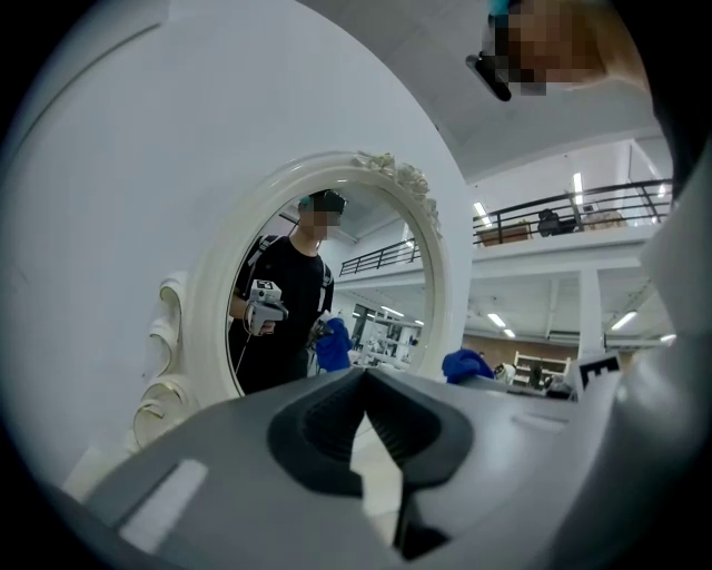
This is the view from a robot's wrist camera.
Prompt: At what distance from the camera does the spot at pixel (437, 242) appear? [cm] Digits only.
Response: 42.0

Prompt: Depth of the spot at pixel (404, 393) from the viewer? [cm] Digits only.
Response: 7.2

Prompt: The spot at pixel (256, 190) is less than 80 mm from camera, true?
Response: Nope

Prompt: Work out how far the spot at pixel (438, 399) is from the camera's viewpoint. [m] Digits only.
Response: 0.062

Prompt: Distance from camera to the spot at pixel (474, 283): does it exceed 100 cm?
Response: Yep

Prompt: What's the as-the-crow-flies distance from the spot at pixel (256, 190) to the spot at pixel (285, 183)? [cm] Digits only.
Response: 4.4

